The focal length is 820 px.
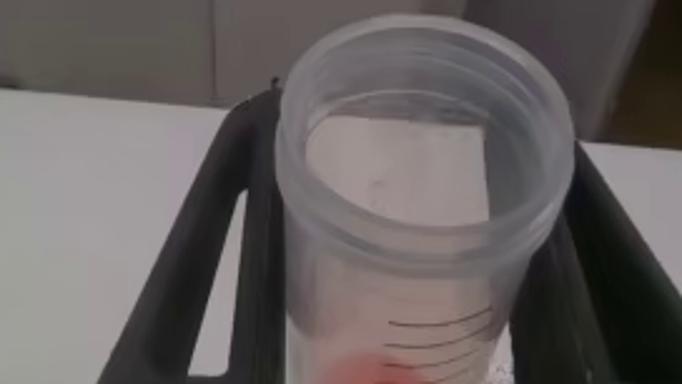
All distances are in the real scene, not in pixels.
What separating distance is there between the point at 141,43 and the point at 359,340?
123.7cm

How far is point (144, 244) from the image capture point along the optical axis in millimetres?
321

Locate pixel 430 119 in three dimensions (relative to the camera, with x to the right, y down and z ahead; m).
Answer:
(0.013, -0.011, 0.119)

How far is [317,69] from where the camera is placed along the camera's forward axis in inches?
4.35

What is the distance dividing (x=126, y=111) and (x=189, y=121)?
0.095ft

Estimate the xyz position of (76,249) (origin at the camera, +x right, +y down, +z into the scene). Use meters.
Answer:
(-0.103, 0.022, 0.317)

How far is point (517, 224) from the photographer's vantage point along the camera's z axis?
9.3cm

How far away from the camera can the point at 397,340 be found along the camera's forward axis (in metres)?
0.104

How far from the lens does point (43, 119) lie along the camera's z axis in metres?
0.357

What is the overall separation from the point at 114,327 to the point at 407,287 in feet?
0.734

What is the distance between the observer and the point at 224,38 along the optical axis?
1228 mm

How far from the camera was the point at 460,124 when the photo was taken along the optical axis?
0.117m

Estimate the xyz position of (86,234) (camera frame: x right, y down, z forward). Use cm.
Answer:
(-10.1, 1.7, 32.2)

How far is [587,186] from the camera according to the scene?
103mm

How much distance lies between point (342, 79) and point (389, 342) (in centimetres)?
3.7

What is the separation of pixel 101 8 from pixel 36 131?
37.25 inches

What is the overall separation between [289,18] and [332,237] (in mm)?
1012

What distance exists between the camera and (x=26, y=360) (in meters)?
0.286
